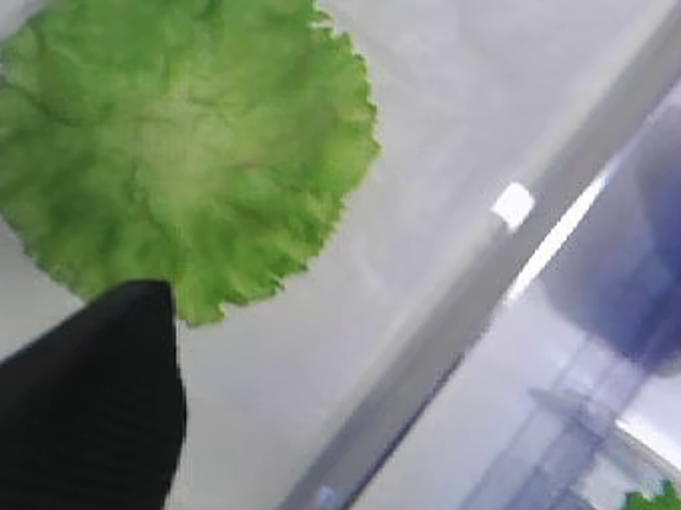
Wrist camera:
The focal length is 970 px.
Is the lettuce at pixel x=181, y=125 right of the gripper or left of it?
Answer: Left.
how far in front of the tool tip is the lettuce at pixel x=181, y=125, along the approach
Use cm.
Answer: 18.1 centimeters.
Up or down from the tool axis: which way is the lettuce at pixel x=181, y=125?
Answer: Down.
